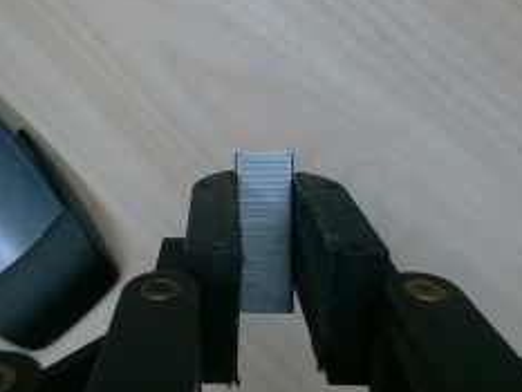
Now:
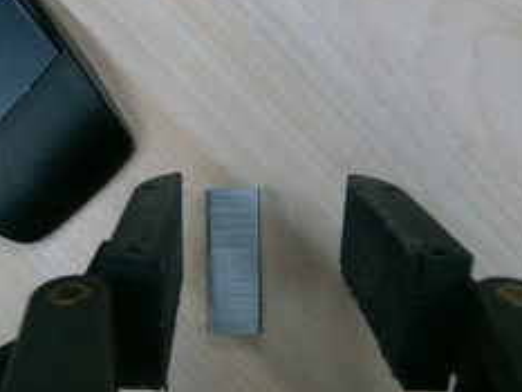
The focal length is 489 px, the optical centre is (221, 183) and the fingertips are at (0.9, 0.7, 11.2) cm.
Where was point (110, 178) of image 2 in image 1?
[99, 299]
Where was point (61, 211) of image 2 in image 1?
[61, 325]
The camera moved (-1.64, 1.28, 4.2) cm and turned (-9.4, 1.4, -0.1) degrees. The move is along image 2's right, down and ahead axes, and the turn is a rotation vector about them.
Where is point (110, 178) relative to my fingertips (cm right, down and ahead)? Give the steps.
Match in image 1: (99, 299)
Lens distortion: small
Corrected for the turn = (99, 299) rotated by (9.4, -1.4, 0.1) degrees = (89, 217)
Shift in y = 217 − 178 = 39 px
Pixels from centre = 217 − 183 = 34 px
Depth = (focal length × move down − pixels from centre × move ahead) ÷ shift = (489 × 1.28 − 34 × 4.2) ÷ 39 = (625.92 − 142.8) ÷ 39 = 483.12 ÷ 39 = 12.4 cm
Right of the camera = (x − centre x) × depth ÷ focal length = (110 − 221) × 12.4 ÷ 489 = -2.8 cm
Down from the camera = (y − centre y) × depth ÷ focal length = (178 − 183) × 12.4 ÷ 489 = -0.1 cm
From the fingertips = (right, down, depth) − fingertips = (-2.8, -0.1, 12.4) − (0.9, 0.7, 11.2) = (-3.7, -0.8, 1.2) cm
Would closing now pinch that exact spot? maybe
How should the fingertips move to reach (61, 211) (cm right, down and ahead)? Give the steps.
Match in image 1: (61, 325)
Lens distortion: small
Corrected for the turn = (61, 325) rotated by (9.4, -1.4, 0.1) degrees = (53, 242)
Shift in y = 242 − 211 = 31 px
Pixels from centre = 242 − 183 = 59 px
Depth = (focal length × move down − pixels from centre × move ahead) ÷ shift = (489 × 1.28 − 59 × 4.2) ÷ 31 = (625.92 − 247.8) ÷ 31 = 378.12 ÷ 31 = 12.2 cm
Right of the camera = (x − centre x) × depth ÷ focal length = (61 − 221) × 12.2 ÷ 489 = -4.0 cm
Down from the camera = (y − centre y) × depth ÷ focal length = (211 − 183) × 12.2 ÷ 489 = 0.7 cm
From the fingertips = (right, down, depth) − fingertips = (-4.0, 0.7, 12.2) − (0.9, 0.7, 11.2) = (-4.9, 0.0, 1.0) cm
Would closing now pinch that exact spot? maybe
